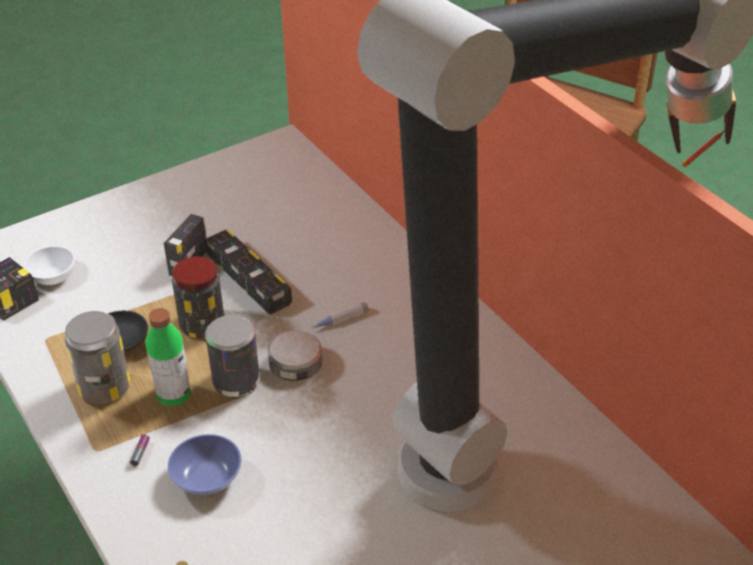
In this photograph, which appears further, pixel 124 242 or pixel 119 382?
pixel 124 242

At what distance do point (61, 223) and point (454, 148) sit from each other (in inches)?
43.44

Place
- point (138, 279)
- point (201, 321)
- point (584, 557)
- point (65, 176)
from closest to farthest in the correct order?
point (584, 557) → point (201, 321) → point (138, 279) → point (65, 176)

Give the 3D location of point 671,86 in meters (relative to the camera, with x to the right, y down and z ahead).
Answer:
(0.390, -0.259, 1.504)

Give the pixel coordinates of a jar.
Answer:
[197, 295]

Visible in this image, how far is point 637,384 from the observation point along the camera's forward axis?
5.283ft

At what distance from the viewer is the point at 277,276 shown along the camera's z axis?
1.900 meters

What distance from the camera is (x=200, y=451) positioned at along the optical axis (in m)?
1.652

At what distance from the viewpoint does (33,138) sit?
367.4 centimetres

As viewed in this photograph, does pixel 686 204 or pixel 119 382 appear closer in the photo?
pixel 686 204

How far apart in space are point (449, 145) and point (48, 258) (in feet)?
3.382

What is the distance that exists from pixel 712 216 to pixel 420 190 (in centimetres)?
37.2

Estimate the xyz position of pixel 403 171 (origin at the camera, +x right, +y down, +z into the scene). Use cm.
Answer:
(2.9, -12.0, 123.5)

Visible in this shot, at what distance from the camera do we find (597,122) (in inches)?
58.12

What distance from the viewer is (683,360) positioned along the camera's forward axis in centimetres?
149.9

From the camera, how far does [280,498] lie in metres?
1.603

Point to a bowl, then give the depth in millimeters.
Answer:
[204,463], 1646 millimeters

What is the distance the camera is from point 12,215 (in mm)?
3378

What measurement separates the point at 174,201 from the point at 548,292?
76.6 centimetres
